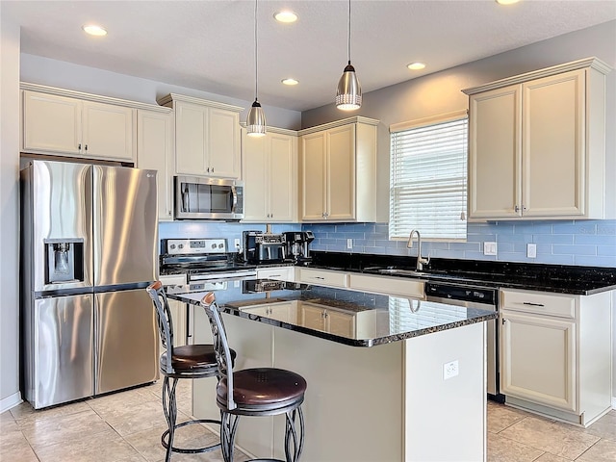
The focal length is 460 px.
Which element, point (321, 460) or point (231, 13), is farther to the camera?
point (231, 13)

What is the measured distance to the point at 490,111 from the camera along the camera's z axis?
3604 mm

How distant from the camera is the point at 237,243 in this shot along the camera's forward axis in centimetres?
536

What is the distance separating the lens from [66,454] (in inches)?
103

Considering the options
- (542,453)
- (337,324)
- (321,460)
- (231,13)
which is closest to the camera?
(337,324)

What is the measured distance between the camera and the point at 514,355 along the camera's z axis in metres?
3.24

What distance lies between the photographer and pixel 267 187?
5273mm

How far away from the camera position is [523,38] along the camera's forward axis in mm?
3551

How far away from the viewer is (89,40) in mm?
3613

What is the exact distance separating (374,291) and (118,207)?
230 cm

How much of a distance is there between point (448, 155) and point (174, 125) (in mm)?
2620

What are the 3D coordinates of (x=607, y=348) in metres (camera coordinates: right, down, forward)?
(2.09, 0.82, 3.24)

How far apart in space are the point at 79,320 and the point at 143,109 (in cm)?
199

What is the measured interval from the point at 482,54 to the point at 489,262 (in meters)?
1.74

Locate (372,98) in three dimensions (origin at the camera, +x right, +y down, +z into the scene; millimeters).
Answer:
(687, -1421, 4984)

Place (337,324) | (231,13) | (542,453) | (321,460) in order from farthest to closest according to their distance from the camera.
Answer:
(231,13), (542,453), (321,460), (337,324)

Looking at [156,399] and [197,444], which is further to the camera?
[156,399]

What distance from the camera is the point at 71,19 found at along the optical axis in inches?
127

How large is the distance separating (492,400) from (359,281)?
1.52 meters

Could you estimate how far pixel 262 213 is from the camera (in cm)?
525

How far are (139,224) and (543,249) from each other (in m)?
3.17

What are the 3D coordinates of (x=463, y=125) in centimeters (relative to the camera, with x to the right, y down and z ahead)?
(140, -95, 420)

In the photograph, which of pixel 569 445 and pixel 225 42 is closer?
pixel 569 445
